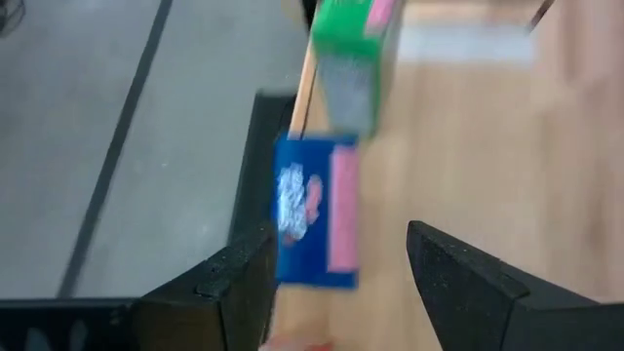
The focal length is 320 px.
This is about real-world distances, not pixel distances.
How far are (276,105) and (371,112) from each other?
0.59 m

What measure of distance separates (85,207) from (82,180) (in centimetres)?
13.5

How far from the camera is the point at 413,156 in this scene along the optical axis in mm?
271

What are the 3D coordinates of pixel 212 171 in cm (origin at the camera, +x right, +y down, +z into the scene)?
(-45.2, -3.3, 139.0)

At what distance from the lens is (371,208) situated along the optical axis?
0.865 ft

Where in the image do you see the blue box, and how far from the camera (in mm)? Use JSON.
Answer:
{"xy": [314, 211], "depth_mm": 141}

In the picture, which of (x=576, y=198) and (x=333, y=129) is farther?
(x=576, y=198)

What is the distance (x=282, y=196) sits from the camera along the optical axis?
0.15 m

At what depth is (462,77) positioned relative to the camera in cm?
28.4

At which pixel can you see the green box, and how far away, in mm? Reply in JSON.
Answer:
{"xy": [353, 58], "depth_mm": 183}

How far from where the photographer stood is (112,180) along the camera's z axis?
1.46 meters

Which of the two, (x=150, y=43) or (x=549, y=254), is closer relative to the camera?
(x=549, y=254)

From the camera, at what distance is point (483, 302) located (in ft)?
0.22

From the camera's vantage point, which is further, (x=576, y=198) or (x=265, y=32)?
(x=265, y=32)

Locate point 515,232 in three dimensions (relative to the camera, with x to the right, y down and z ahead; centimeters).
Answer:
(15.5, 4.2, 24.3)

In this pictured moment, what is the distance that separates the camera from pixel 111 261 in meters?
1.35

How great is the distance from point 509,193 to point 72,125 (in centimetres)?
193.9

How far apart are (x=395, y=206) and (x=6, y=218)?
6.470 feet

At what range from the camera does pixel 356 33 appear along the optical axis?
16.8 centimetres
